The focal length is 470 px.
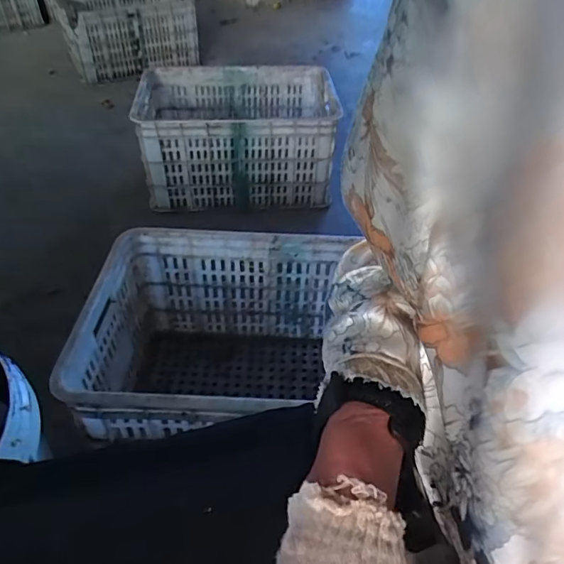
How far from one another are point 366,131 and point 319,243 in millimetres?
594

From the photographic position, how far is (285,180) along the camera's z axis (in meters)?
1.313

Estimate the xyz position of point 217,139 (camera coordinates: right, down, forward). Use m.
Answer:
(-0.167, -0.367, 1.219)

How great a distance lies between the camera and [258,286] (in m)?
0.915

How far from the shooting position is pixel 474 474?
0.665ft

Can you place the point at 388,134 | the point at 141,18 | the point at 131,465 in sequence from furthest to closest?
the point at 141,18, the point at 131,465, the point at 388,134

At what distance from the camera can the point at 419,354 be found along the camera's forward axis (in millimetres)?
283

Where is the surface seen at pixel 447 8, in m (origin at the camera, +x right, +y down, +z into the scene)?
(0.062, -0.103, 0.178)

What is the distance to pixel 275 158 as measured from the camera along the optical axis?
126.6 cm

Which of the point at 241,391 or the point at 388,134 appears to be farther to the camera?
the point at 241,391

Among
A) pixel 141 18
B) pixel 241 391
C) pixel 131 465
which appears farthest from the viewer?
pixel 141 18

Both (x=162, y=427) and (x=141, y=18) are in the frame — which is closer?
(x=162, y=427)

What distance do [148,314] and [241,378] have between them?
23.3cm

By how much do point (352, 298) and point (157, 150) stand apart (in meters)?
1.072

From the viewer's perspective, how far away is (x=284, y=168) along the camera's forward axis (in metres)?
1.289

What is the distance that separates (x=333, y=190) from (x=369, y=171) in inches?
44.29

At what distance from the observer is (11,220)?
134.7 centimetres

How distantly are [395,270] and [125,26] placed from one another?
7.312ft

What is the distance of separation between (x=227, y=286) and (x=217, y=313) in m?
0.082

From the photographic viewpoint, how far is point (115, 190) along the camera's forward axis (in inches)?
55.05

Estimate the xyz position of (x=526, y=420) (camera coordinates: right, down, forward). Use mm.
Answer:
(88, 50, 170)

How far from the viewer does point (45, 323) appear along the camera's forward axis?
105.8cm
